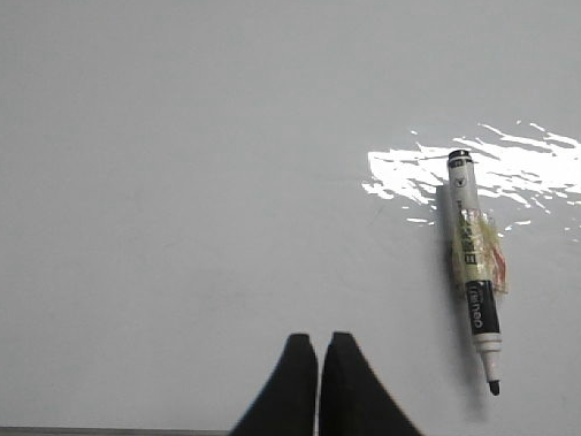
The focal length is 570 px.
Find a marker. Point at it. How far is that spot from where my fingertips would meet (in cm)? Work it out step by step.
Where the fingertips would meet: pixel (317, 374), depth ~ 11.6 cm
Marker: pixel (475, 273), depth ~ 29.8 cm
Forward = object depth - fingertip depth = 29.8 - 11.6 = 18.2 cm
Right of the fingertips ~ 8.2 cm
Down from the fingertips ~ -0.1 cm
Distance = sqrt(forward**2 + right**2 + down**2) = sqrt(18.2**2 + 8.2**2 + (-0.1)**2) = 20.0 cm
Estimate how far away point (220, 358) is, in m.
0.303
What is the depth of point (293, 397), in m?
0.086
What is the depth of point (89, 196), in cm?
34.5
